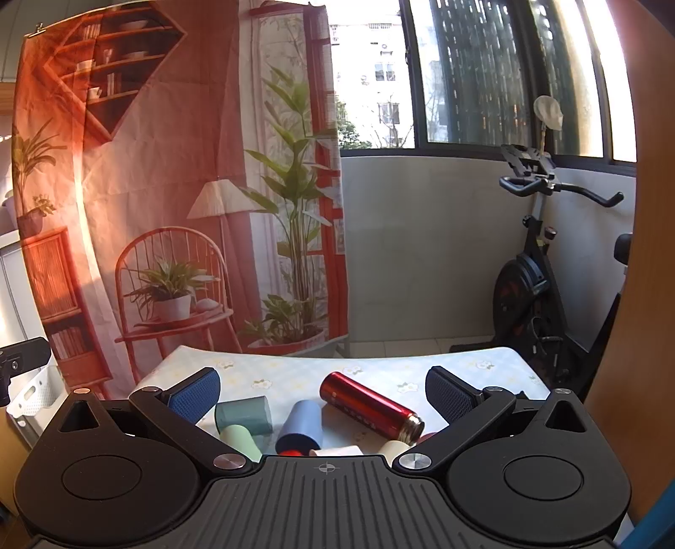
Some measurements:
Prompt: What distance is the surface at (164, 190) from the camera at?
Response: Approximately 90.7 centimeters.

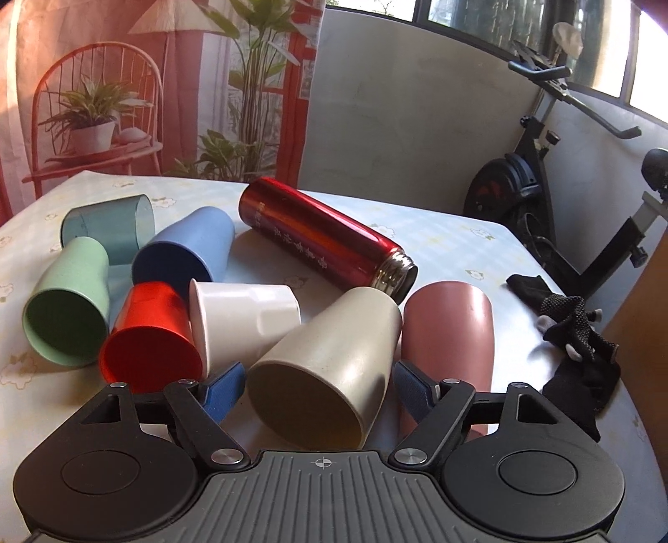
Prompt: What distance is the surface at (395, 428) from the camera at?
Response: Approximately 18.7 centimeters.

